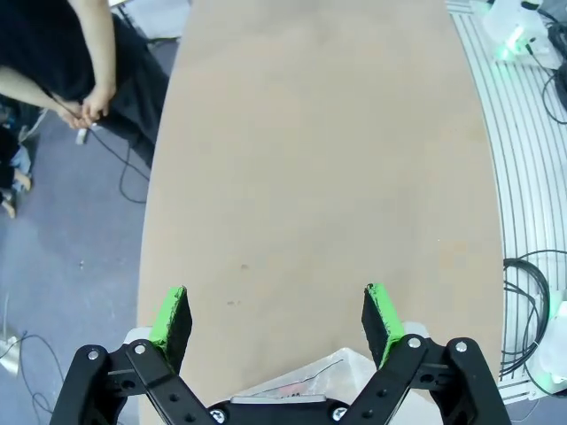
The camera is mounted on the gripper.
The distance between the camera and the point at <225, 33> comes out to 23.8 inches.
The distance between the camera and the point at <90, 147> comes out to 68.2 inches.
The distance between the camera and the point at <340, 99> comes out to 20.5 inches.
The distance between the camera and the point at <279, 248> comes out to 18.9 inches.
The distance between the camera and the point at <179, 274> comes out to 19.5 inches.
